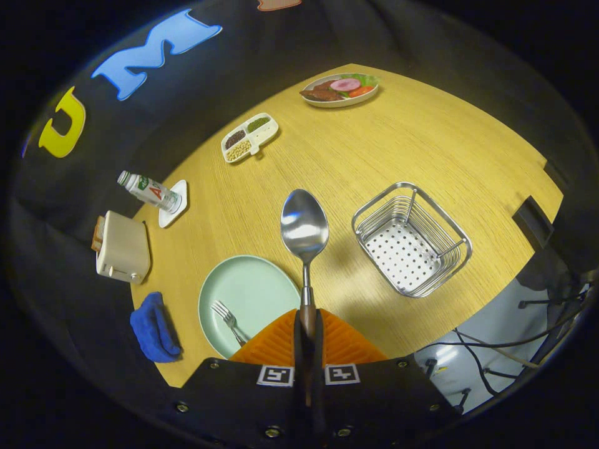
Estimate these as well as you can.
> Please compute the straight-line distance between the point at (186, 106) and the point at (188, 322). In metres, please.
0.718 metres or so.
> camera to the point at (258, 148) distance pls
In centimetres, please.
Close to 44.7 centimetres.
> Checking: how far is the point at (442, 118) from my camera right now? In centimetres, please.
Estimated at 32.4 centimetres.
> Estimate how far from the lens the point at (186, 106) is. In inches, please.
Maybe 19.5 inches.
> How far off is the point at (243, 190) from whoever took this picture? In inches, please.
It's about 16.4 inches away.
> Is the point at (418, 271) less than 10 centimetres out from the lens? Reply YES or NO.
NO
